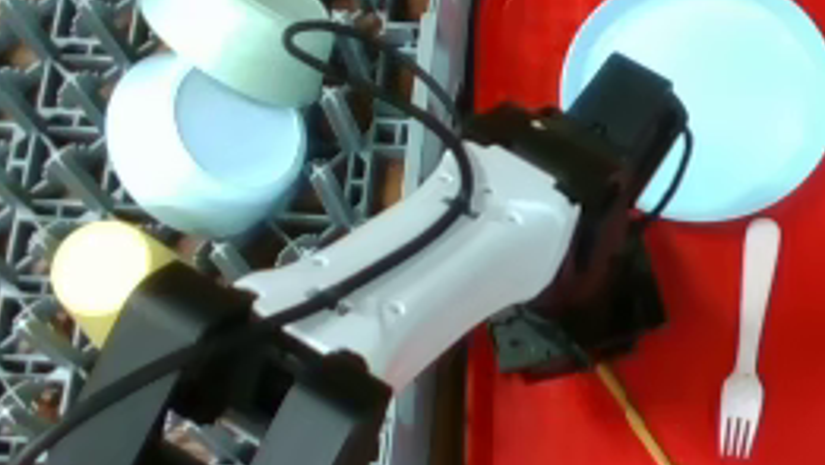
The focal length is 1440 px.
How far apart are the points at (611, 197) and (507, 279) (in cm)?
8.0
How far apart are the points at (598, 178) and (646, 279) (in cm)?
18.8
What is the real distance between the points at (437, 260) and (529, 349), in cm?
26.7
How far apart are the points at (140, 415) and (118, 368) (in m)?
0.017
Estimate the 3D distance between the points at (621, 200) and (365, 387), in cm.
21.8
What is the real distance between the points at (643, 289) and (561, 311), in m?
0.067
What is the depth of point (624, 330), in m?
0.809
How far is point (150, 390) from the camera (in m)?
0.473
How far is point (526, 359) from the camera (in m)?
0.810
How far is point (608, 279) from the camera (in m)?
0.767
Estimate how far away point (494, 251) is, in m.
0.575
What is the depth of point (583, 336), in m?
0.794
